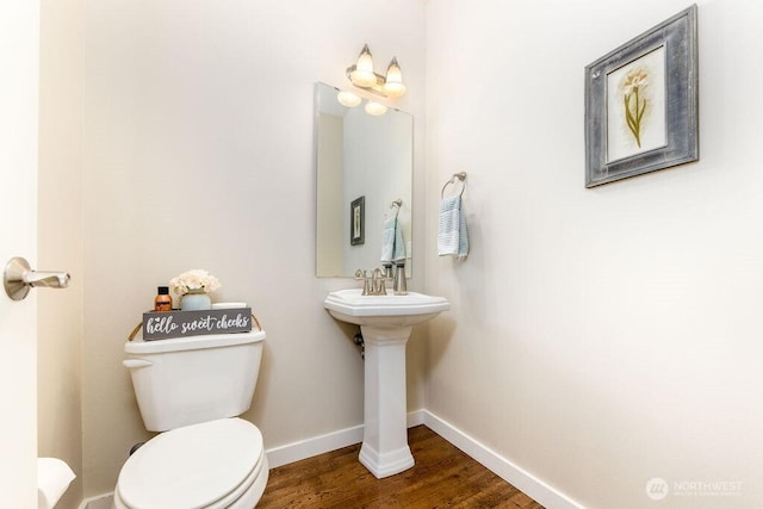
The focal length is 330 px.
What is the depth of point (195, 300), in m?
1.312
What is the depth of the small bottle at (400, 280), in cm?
185.9
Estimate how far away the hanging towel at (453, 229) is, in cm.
170.8
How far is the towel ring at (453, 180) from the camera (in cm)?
182.2
